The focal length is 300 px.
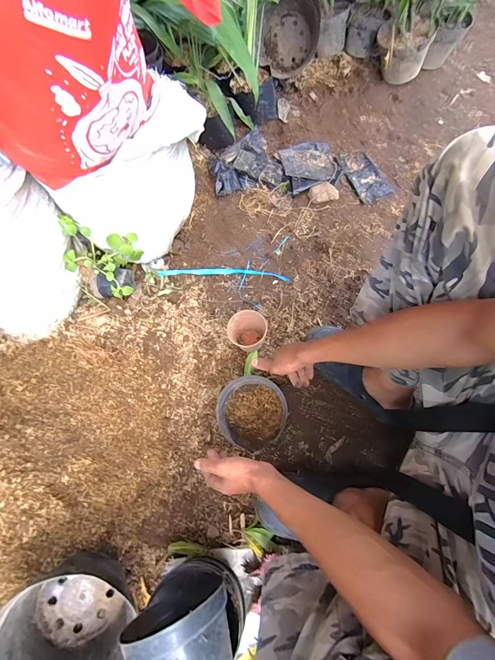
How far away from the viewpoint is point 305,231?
0.92 m

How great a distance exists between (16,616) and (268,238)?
0.99m

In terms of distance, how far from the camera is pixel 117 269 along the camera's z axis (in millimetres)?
822

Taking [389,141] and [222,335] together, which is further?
[389,141]

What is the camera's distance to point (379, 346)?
417 mm

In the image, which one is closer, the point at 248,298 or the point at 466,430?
the point at 466,430

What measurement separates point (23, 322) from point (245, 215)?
2.271ft

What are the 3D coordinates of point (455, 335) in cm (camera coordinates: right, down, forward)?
(23.6, 0.6, 34.1)

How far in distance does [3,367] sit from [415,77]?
1597 mm

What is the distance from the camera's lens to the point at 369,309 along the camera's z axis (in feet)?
1.82

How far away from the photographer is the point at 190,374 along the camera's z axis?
2.506 feet

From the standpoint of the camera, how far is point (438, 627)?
10.30 inches

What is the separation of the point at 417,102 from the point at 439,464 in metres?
1.21

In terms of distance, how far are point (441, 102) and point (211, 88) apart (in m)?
0.83

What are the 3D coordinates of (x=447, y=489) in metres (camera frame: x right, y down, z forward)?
(0.251, 0.201, 0.377)

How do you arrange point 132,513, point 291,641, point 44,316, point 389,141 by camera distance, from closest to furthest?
point 291,641 → point 132,513 → point 44,316 → point 389,141

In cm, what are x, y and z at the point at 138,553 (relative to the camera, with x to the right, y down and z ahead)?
(-22.7, 46.6, 62.4)

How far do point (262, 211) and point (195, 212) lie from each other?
8.35 inches

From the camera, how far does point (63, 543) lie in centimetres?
57.0

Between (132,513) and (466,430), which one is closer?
(466,430)

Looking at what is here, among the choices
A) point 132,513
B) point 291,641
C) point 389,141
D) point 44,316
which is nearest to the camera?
point 291,641

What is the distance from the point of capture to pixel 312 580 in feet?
1.39

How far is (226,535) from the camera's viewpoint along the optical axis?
619mm
